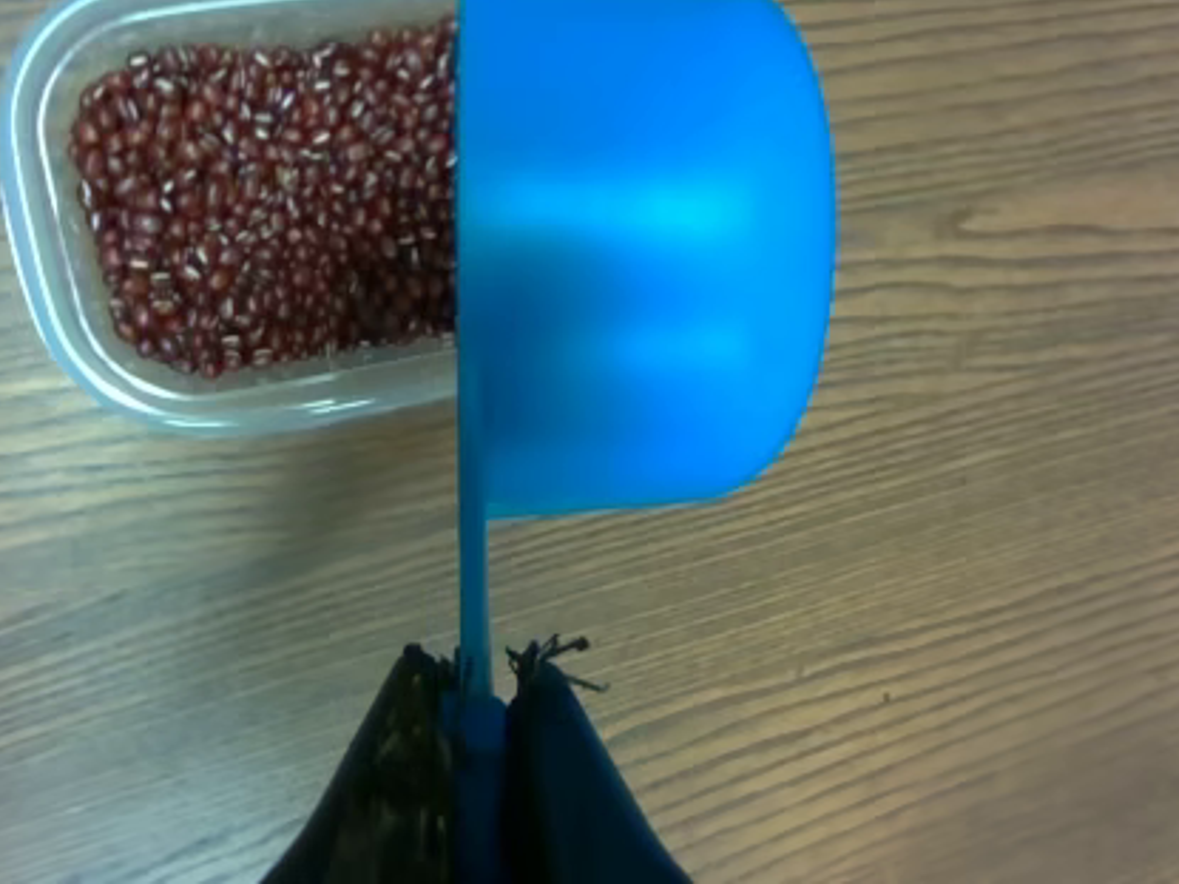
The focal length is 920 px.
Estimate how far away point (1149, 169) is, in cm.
39.9
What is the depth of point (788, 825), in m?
0.376
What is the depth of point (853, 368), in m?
0.366
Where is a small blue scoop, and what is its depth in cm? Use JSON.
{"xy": [640, 135], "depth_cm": 9.8}
